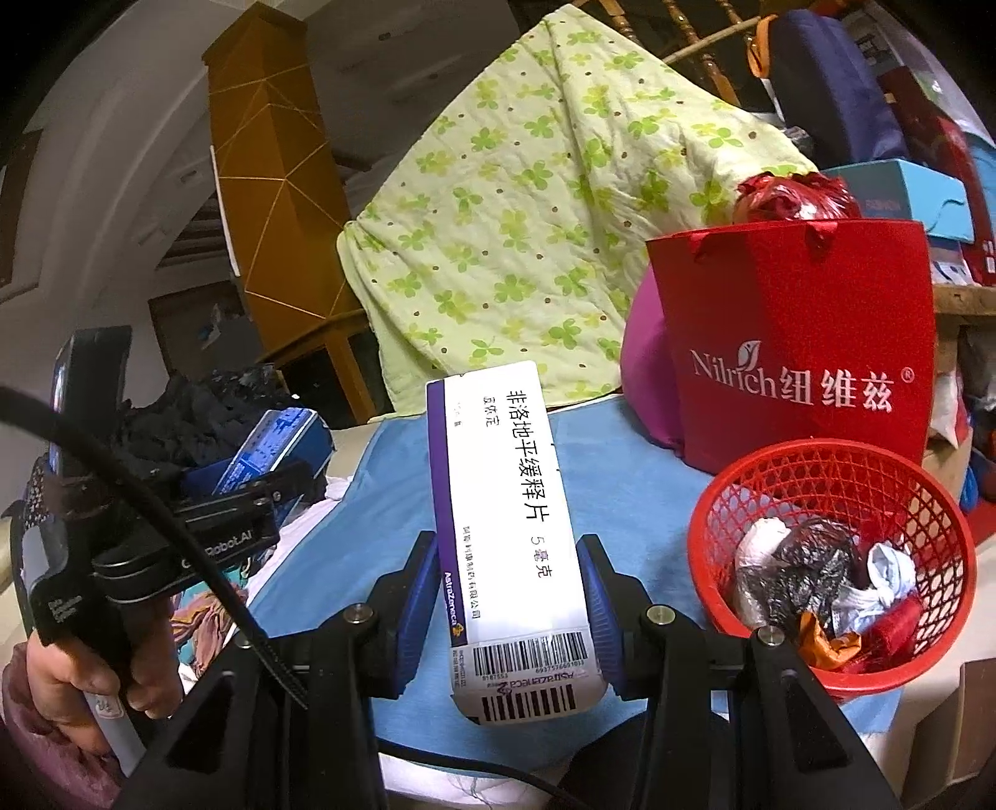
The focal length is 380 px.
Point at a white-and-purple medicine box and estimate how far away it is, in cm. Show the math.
Position in the image: (511, 535)
Edges: (439, 561), (572, 532)
Size in pixels = √((572 - 439)² + (561 - 532)²) = 136 px
Physical size ≈ 3.9 cm
Distance = focal length × physical size / size in pixels = 380 × 3.9 / 136 = 10.9 cm
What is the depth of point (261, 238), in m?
1.063
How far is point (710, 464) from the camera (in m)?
0.479
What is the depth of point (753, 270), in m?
0.264
